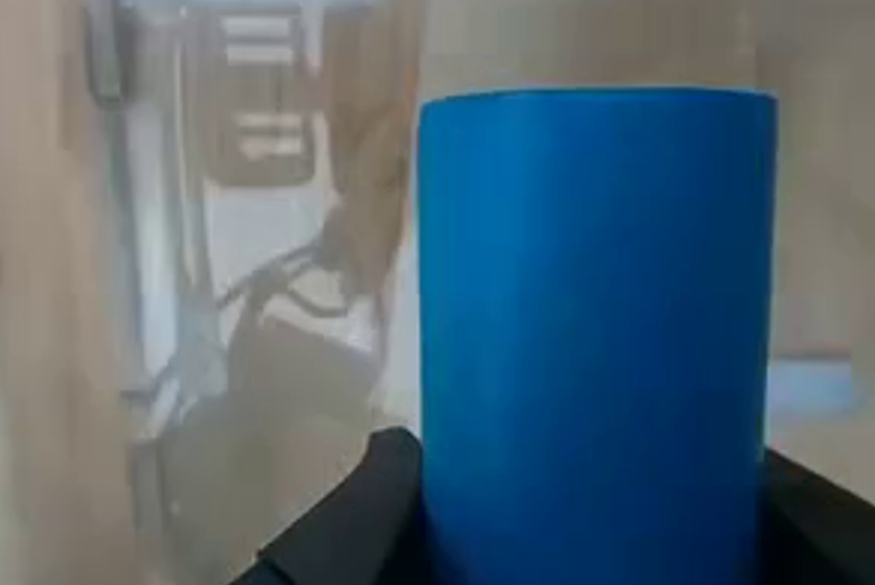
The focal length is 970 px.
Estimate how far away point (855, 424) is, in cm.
18.5
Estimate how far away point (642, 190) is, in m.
0.072
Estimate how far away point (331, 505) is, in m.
0.085
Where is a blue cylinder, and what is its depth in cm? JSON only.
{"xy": [597, 187], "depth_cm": 7.2}
